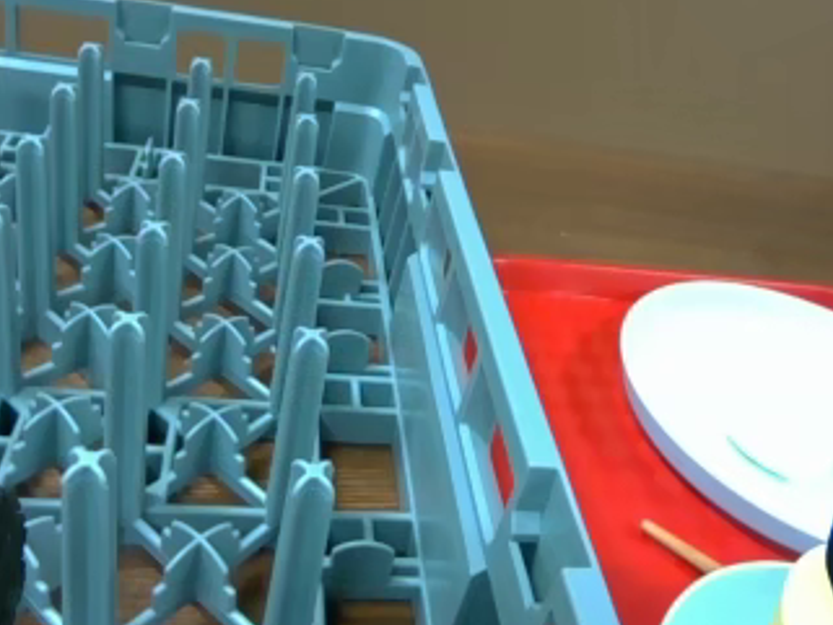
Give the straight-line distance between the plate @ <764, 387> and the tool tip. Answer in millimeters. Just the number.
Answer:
370
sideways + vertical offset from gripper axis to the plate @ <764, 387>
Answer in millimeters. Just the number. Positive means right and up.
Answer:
168, -188
